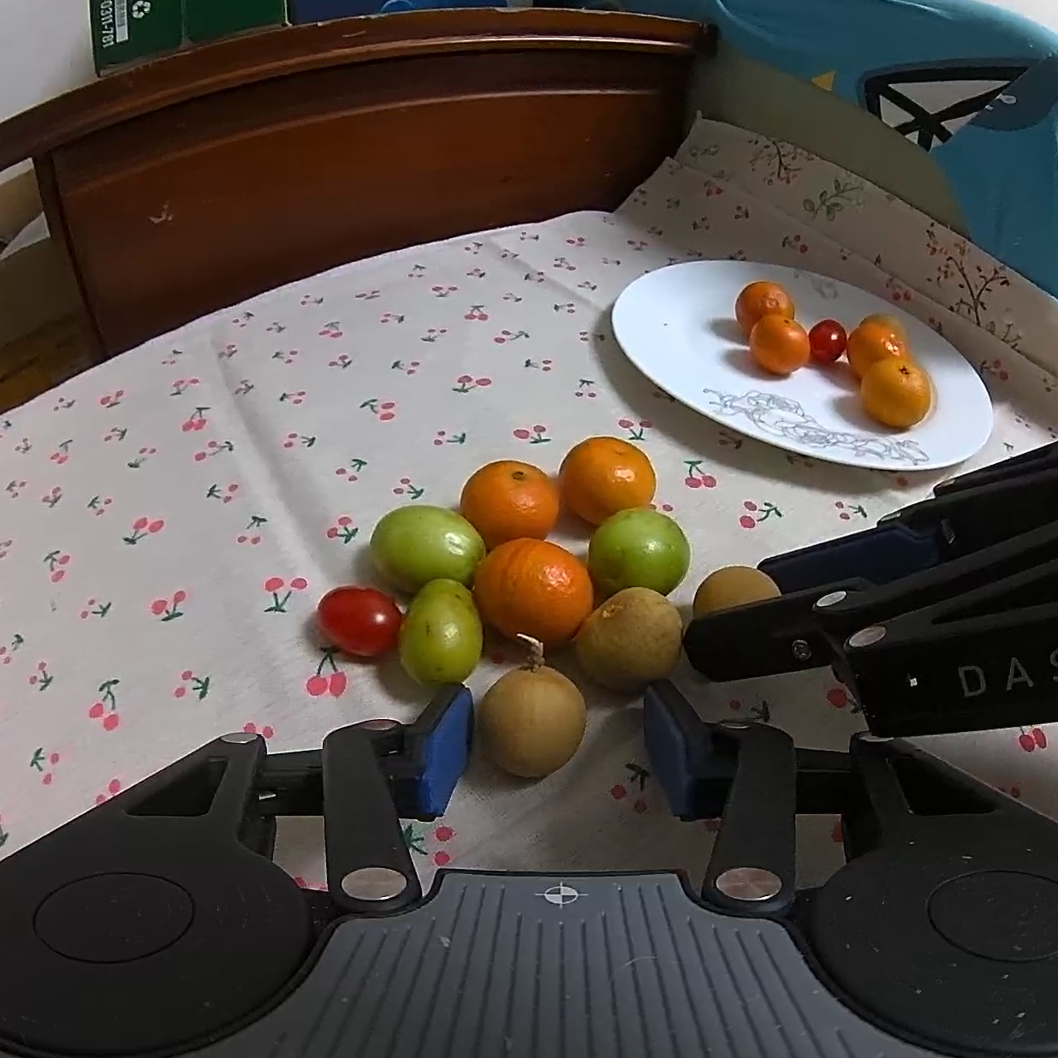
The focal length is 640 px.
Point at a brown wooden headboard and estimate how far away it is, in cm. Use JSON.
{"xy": [207, 178], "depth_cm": 28.8}
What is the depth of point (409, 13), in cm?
26.4
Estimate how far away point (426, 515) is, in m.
0.186
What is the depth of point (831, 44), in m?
0.286
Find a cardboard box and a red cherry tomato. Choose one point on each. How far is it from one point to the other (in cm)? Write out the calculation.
Cardboard box: pixel (31, 359), depth ≈ 37.7 cm
Red cherry tomato: pixel (359, 618), depth ≈ 17.0 cm
Difference in the image plane ≈ 42.3 cm
Depth difference = 37.7 - 17.0 = 20.7 cm
Total distance = sqrt(difference in the image plane^2 + depth difference^2) = sqrt(42.3^2 + 20.7^2) = 47.1 cm
